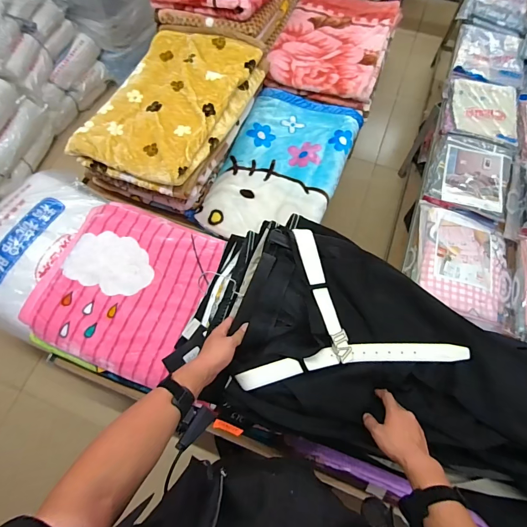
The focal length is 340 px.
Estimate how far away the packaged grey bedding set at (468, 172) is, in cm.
127.4
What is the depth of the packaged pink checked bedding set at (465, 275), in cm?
115.1
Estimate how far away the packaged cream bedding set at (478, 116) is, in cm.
139.5
